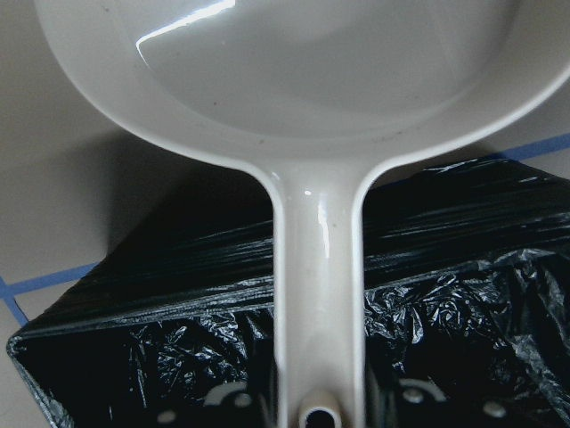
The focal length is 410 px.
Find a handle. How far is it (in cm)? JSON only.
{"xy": [317, 198], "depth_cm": 14.0}
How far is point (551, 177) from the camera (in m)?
0.219
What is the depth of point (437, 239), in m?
0.188
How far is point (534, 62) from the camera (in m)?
0.162
